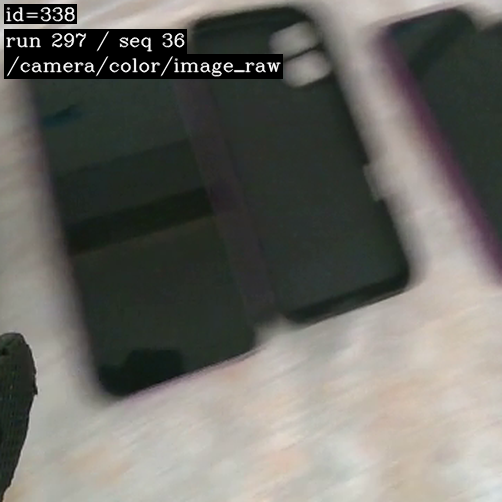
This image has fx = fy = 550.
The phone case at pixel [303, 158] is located 16.3 cm from the end effector's fingertips.
